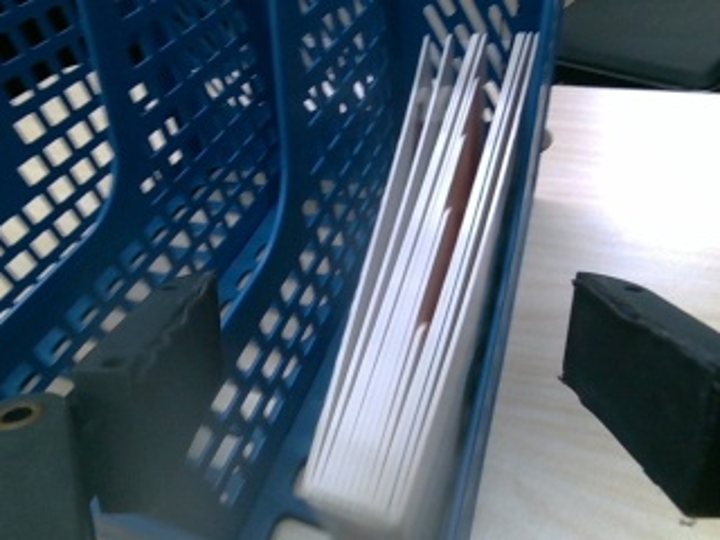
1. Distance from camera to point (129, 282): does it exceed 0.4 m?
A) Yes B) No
B
